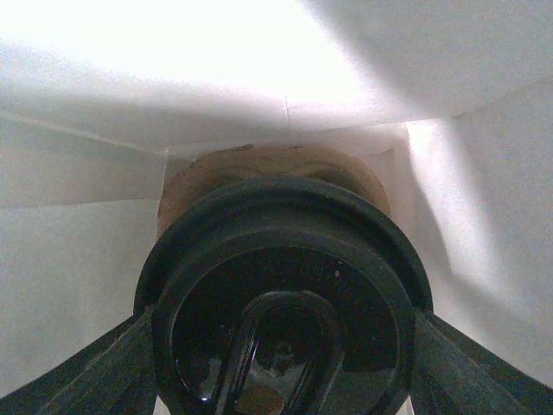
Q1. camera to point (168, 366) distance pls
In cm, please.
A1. In this image, the depth of point (168, 366) is roughly 8.9 cm.

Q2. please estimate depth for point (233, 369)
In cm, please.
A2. Along the camera's viewing axis, point (233, 369) is 8.8 cm out.

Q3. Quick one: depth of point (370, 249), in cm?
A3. The camera depth at point (370, 249) is 8.5 cm.

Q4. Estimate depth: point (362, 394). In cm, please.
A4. The photo places point (362, 394) at a depth of 9.0 cm.

